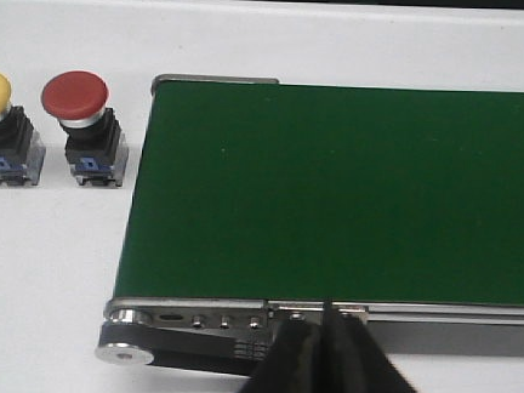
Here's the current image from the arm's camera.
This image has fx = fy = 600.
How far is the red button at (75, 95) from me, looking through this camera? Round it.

36 centimetres.

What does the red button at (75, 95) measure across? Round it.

4 centimetres.

